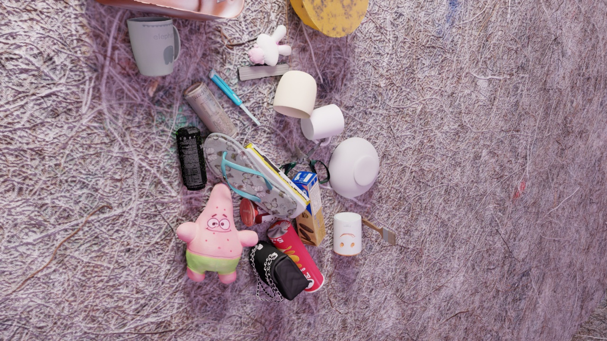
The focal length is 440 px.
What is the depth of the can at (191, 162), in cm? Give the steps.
Edge pixels: (187, 126), (195, 190)
Physical size ≈ 14.2 cm
Size in pixels = √((195 - 187)² + (190 - 126)²) = 64 px
Distance from the camera = focal length × physical size / size in pixels = 440 × 14.2 / 64 = 97.6 cm
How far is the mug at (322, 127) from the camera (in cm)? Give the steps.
Edge pixels: (304, 136), (341, 110)
Physical size ≈ 11.7 cm
Size in pixels = √((341 - 304)² + (136 - 110)²) = 45 px
Distance from the camera = focal length × physical size / size in pixels = 440 × 11.7 / 45 = 114.4 cm
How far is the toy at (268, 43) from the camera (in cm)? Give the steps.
Edge pixels: (247, 52), (286, 33)
Physical size ≈ 10.0 cm
Size in pixels = √((286 - 247)² + (52 - 33)²) = 43 px
Distance from the camera = focal length × physical size / size in pixels = 440 × 10.0 / 43 = 102.3 cm
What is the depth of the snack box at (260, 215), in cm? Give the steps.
Edge pixels: (242, 198), (274, 219)
Physical size ≈ 9.6 cm
Size in pixels = √((274 - 242)² + (219 - 198)²) = 38 px
Distance from the camera = focal length × physical size / size in pixels = 440 × 9.6 / 38 = 111.2 cm
